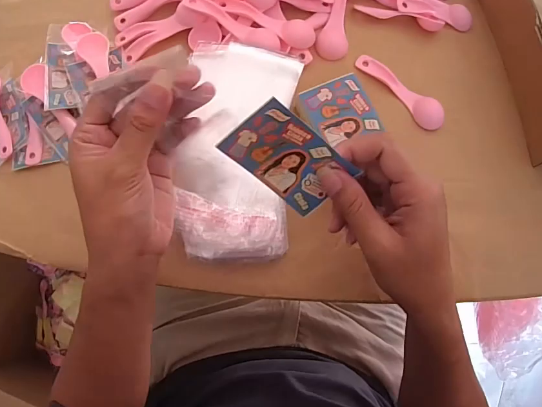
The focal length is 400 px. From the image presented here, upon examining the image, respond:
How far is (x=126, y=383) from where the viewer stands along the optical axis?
318mm

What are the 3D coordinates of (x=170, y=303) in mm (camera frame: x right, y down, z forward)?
(-141, 147, 551)

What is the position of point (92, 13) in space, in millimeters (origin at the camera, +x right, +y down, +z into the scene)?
(-206, -222, 393)

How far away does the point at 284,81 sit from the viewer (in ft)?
1.18

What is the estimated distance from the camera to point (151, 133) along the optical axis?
244 mm

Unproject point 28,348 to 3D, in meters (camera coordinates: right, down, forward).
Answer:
(-0.529, 0.351, 0.737)

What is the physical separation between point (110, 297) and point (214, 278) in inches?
4.06

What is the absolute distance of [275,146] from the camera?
10.69 inches

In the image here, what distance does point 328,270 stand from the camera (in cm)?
37.1

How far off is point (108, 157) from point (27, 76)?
223 mm

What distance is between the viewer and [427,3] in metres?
0.41

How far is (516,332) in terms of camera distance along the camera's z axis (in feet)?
1.79

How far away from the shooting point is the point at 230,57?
357 millimetres

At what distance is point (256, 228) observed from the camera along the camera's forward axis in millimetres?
328
